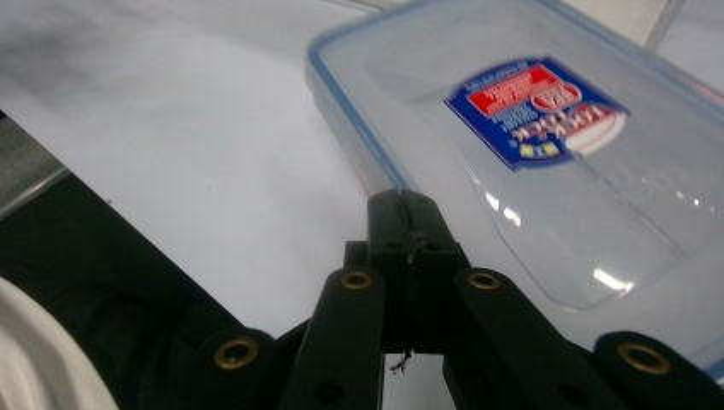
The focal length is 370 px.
> Locate the container lid and estimate the distance from the camera (cm).
(547, 161), 18.6 cm
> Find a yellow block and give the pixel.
Not in the image
